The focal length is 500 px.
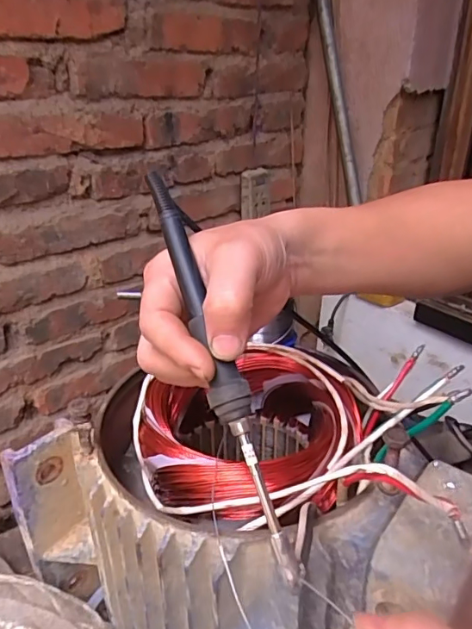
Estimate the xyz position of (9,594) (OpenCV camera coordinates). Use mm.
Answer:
(-186, 229, 405)

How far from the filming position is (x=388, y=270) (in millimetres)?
355

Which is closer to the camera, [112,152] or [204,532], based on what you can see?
[204,532]

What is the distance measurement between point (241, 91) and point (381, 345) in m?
0.501

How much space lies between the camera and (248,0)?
779mm

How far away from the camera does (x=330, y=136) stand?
0.985 meters

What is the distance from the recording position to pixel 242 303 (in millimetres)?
247

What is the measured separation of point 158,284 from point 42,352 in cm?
56.8

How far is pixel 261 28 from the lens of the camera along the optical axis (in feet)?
2.662

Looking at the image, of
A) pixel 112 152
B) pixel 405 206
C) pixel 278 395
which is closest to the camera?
pixel 405 206

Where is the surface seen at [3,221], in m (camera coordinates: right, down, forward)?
(-0.313, -0.124, 0.665)

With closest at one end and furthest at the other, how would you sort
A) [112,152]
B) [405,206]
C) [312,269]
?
1. [312,269]
2. [405,206]
3. [112,152]

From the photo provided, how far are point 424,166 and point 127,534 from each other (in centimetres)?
93.1

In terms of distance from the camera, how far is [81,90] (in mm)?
670

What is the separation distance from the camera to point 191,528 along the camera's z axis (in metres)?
0.287

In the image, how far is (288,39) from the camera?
34.04 inches

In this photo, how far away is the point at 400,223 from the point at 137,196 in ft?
1.699

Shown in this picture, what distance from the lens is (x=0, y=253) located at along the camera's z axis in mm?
678

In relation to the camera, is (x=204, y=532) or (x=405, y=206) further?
(x=405, y=206)

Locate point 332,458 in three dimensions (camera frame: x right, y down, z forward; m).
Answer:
(0.064, 0.095, 0.325)

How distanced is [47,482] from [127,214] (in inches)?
19.03

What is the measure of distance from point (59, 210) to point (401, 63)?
0.594 meters

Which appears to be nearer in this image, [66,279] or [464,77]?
[66,279]
